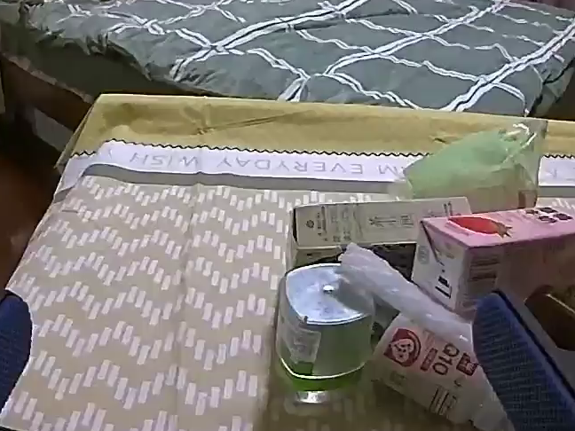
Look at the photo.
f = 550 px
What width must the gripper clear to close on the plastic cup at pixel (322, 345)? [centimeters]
around 5.1 cm

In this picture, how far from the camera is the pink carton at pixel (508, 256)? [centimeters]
around 27.1 cm

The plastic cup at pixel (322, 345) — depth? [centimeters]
around 26.7 cm

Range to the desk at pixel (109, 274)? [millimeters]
around 390 mm

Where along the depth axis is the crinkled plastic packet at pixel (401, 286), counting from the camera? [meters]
around 0.266 m

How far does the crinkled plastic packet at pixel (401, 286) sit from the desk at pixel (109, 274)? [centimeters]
around 22.0 cm

